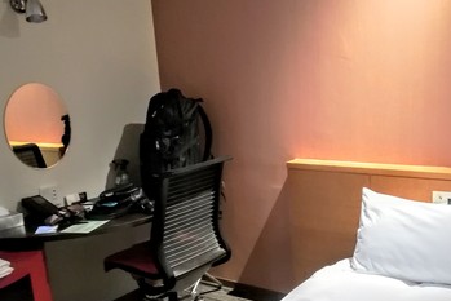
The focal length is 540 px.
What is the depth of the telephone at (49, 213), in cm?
281.9
